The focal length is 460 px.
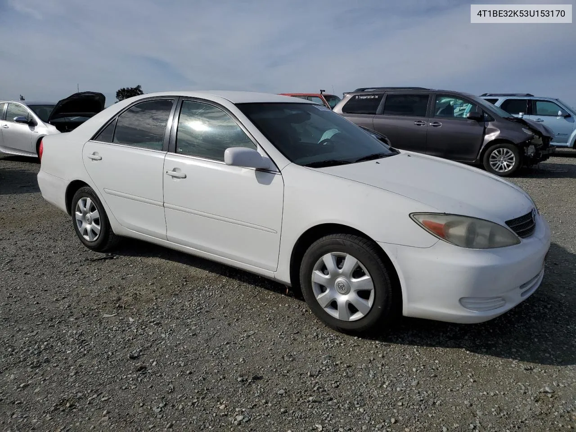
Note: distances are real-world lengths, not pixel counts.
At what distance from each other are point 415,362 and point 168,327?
5.35 feet

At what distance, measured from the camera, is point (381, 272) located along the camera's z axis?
9.08 feet

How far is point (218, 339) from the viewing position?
9.87 ft

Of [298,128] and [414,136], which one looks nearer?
[298,128]

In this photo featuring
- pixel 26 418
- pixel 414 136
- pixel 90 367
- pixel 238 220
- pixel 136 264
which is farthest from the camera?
pixel 414 136

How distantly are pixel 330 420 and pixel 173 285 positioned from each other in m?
2.00

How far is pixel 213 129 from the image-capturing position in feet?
11.9

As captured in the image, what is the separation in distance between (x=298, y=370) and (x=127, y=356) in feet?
3.45

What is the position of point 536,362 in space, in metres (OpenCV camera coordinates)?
(1.46, 0.86, 2.73)

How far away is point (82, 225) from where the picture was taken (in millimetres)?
4582

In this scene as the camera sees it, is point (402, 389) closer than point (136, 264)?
Yes

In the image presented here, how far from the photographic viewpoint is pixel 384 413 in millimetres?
2330

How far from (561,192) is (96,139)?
7.23 metres

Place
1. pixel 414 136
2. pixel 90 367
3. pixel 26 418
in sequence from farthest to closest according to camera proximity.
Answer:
pixel 414 136 → pixel 90 367 → pixel 26 418

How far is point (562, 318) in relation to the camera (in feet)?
10.5

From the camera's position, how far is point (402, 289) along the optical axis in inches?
109

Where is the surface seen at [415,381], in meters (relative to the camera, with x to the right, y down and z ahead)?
(0.71, 0.92, 2.58)

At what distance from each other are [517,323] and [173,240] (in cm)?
265

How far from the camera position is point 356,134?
4.09m

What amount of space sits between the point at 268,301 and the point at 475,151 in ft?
23.9

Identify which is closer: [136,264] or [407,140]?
[136,264]

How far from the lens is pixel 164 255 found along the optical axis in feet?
15.0

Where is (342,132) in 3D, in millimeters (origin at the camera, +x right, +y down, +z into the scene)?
(462, -708, 3963)
